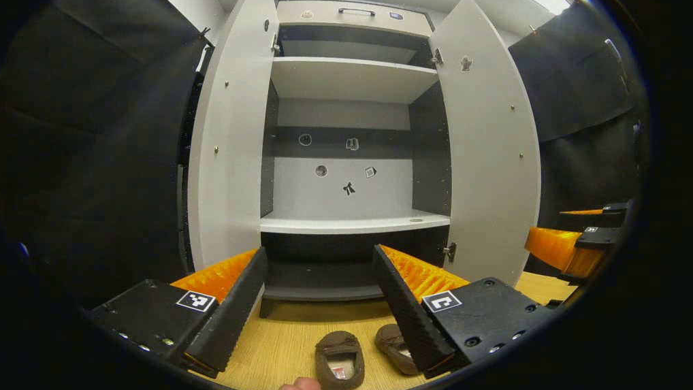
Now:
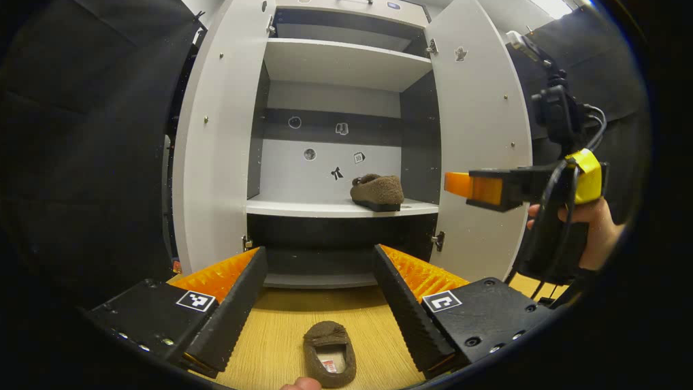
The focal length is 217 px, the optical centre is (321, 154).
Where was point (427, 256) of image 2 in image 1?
[440, 268]
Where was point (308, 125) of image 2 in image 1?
[319, 142]
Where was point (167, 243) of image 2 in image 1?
[183, 258]
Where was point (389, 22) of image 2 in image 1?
[392, 34]
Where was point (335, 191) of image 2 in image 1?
[348, 207]
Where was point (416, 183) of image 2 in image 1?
[428, 195]
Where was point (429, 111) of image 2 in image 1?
[437, 123]
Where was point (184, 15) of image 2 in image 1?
[189, 32]
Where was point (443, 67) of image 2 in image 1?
[449, 77]
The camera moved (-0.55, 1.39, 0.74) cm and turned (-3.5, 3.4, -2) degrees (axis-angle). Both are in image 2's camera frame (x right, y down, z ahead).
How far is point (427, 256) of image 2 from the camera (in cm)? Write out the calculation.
Same point in image 1: (440, 268)
Lens distortion: too large to triangulate
Estimated depth ≈ 44.7 cm
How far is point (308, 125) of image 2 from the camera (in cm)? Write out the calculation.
Same point in image 1: (319, 142)
Lens distortion: small
Corrected for the turn = (319, 142) rotated by (3.5, -3.4, 2) degrees = (307, 128)
Disparity in y = 128 − 125 = 3 px, too small to triangulate
Estimated depth ≈ 72.3 cm
